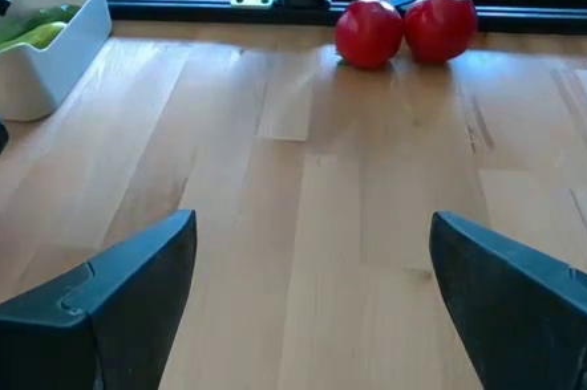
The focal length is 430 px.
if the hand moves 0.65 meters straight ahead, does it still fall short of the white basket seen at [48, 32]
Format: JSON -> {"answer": false}
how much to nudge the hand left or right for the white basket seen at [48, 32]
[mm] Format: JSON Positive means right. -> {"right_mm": -235}
